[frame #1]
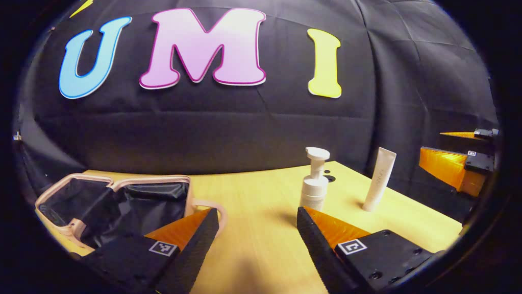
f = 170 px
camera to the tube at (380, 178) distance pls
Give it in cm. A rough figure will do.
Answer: approx. 29 cm
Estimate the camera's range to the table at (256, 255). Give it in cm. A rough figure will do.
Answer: approx. 24 cm
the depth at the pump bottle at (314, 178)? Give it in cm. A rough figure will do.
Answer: approx. 28 cm
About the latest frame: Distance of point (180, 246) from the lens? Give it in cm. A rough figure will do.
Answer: approx. 7 cm
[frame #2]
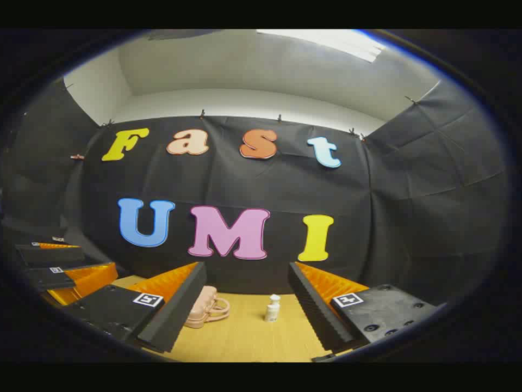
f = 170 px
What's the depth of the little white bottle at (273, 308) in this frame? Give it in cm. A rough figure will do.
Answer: approx. 45 cm
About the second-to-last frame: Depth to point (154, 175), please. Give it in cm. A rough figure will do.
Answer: approx. 51 cm
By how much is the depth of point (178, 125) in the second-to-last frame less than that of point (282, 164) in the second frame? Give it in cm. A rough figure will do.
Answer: 38 cm
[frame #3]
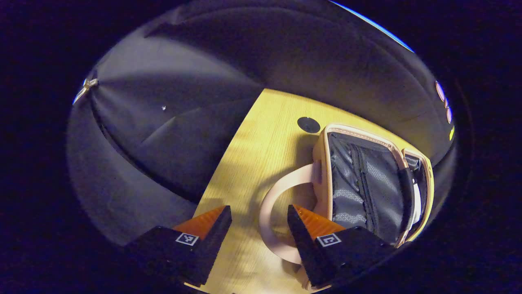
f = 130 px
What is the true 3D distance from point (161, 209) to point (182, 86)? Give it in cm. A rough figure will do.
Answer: approx. 40 cm
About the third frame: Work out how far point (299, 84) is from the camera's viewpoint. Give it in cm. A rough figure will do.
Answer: approx. 30 cm
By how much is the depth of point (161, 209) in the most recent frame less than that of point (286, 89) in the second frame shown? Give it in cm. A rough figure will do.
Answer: 138 cm
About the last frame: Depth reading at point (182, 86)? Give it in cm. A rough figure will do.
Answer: approx. 26 cm
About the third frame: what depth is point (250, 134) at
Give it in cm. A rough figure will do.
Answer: approx. 26 cm
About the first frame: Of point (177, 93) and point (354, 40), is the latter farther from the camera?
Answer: yes
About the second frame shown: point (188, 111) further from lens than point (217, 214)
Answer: yes
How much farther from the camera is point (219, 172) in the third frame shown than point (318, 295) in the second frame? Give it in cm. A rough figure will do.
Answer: 14 cm
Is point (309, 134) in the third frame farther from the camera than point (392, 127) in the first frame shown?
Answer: no
